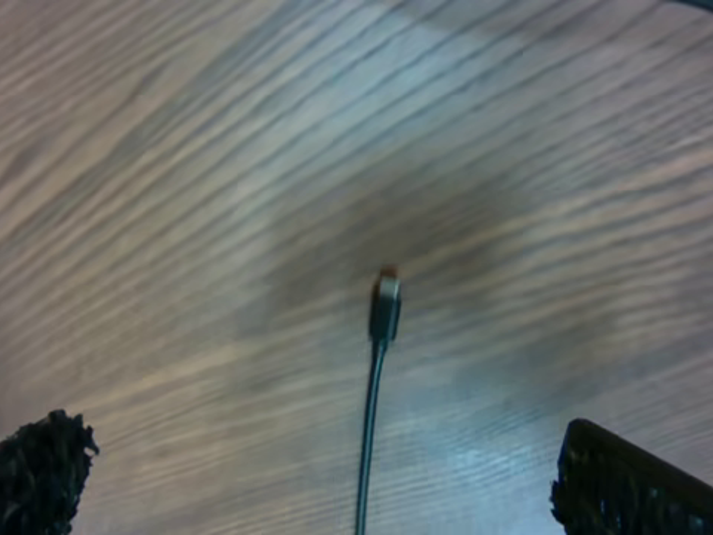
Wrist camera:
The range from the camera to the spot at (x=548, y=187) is 7.7 in.
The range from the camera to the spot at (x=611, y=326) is 8.0 in.
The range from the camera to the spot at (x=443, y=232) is 8.0 in.
